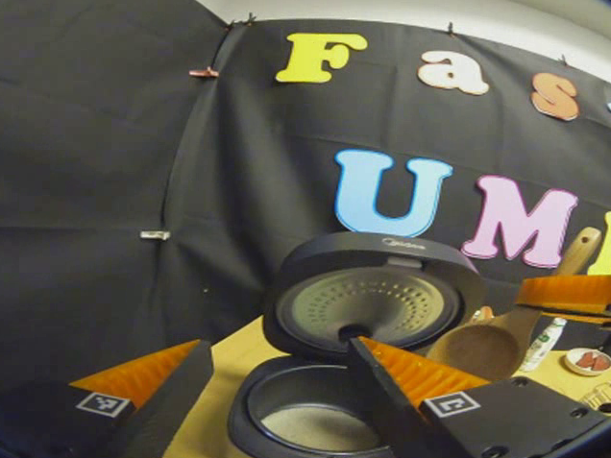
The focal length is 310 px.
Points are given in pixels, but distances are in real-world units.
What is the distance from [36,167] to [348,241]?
84.3 centimetres

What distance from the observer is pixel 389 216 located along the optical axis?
0.86m

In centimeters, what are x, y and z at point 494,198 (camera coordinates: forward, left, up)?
(78.1, -56.2, 9.8)

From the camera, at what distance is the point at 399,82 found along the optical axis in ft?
2.70

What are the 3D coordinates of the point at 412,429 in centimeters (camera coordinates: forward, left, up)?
(7.1, -3.4, -7.0)

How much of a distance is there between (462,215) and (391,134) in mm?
340

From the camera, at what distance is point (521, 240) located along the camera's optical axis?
76.1 centimetres

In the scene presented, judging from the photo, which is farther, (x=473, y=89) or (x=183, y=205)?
(x=183, y=205)

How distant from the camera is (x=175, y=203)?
993 mm

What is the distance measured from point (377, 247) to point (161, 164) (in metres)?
0.92

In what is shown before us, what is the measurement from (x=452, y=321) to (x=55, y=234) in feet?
3.17

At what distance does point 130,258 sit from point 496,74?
1.43 m

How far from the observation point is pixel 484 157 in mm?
783

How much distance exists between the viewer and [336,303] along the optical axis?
1.091 ft

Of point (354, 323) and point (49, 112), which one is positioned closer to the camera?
point (354, 323)

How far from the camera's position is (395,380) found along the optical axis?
4.02 inches

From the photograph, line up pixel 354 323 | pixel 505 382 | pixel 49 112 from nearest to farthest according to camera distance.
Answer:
1. pixel 505 382
2. pixel 354 323
3. pixel 49 112

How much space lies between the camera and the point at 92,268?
0.80 metres

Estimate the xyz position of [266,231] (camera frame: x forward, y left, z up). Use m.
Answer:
(0.938, 0.120, -0.010)

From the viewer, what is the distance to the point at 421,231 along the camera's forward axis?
847 mm

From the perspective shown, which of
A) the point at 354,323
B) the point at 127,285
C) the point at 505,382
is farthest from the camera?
the point at 127,285

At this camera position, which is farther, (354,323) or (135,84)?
(135,84)

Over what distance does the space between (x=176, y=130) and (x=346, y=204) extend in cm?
66.0
